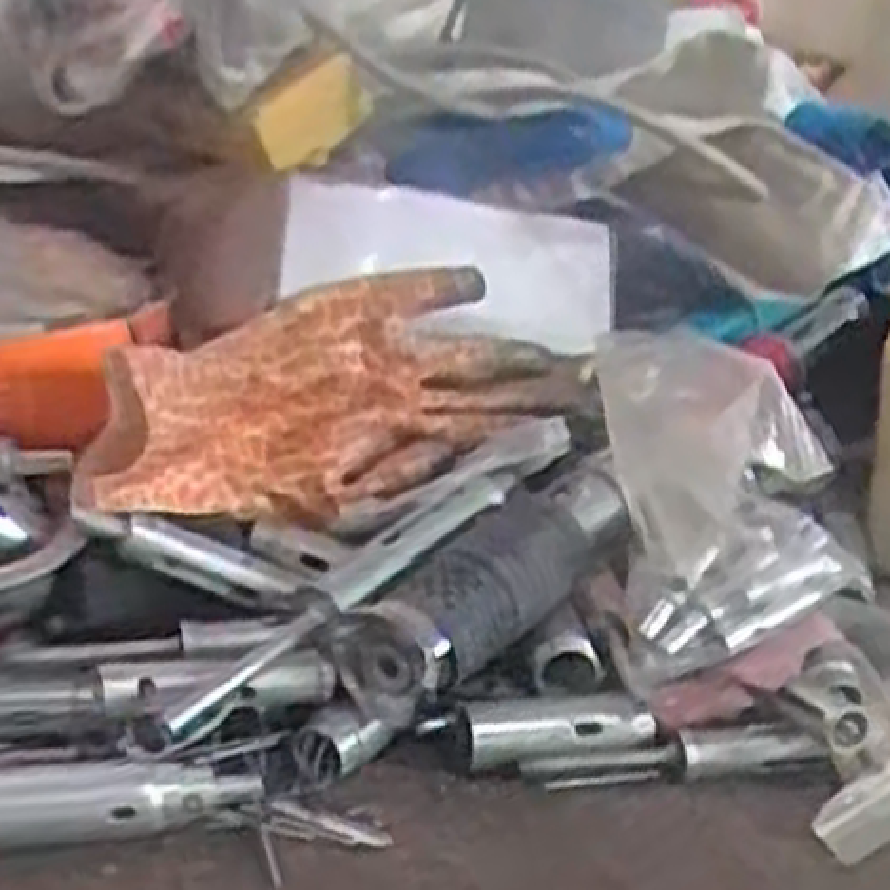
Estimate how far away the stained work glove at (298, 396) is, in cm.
59.5
